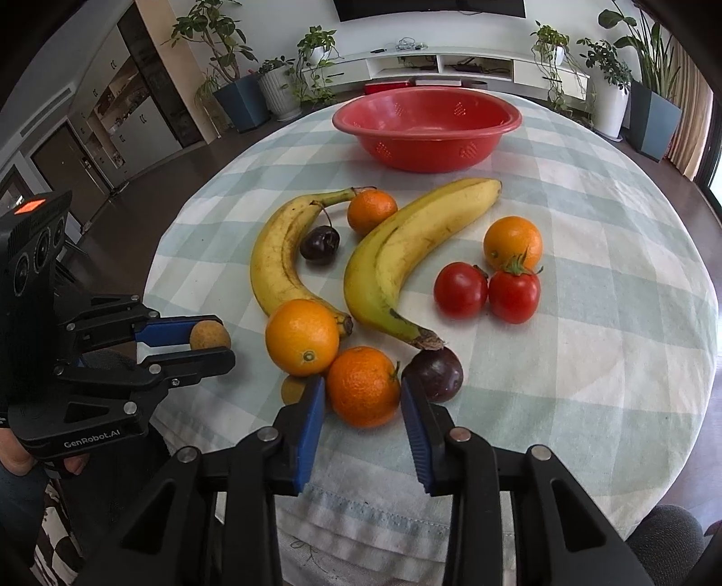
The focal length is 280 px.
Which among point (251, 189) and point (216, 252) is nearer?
point (216, 252)

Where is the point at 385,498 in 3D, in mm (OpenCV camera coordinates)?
(11, 88, 109)

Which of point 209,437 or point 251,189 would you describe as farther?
point 251,189

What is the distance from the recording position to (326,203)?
215 millimetres

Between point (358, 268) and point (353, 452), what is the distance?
0.098 metres

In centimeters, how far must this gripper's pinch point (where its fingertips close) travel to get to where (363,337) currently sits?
3.9

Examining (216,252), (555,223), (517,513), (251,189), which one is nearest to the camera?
(517,513)

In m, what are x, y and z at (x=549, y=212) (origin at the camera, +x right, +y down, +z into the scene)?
(0.156, -0.083, 0.180)

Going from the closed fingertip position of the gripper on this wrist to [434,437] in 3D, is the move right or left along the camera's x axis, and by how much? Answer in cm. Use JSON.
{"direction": "right", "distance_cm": 2.1}

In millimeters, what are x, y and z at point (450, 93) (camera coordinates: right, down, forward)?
(110, -273, 249)

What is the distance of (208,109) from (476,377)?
10.386ft

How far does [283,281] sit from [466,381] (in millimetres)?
125

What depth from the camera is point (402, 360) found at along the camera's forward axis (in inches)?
5.88

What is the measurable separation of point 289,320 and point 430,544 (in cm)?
12.4

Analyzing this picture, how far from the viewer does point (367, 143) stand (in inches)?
8.56

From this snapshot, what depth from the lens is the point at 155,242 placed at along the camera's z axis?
1.373 meters

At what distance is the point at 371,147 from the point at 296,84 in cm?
214.3

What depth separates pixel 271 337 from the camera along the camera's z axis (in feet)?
0.395

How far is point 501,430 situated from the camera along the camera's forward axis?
0.115 m

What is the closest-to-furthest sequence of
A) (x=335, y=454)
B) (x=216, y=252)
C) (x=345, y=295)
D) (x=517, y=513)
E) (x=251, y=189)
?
(x=517, y=513)
(x=335, y=454)
(x=345, y=295)
(x=216, y=252)
(x=251, y=189)

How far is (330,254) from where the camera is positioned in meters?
0.194

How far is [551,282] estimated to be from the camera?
0.151 metres

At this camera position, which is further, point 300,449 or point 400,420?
point 400,420

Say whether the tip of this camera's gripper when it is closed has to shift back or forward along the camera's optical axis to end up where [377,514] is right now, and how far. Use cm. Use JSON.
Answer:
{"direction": "back", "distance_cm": 2.5}

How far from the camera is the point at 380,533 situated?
0.098 m

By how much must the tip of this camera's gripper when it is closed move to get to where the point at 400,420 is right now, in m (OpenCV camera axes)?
(0.018, 0.018, 0.001)

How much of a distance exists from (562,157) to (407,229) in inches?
9.84
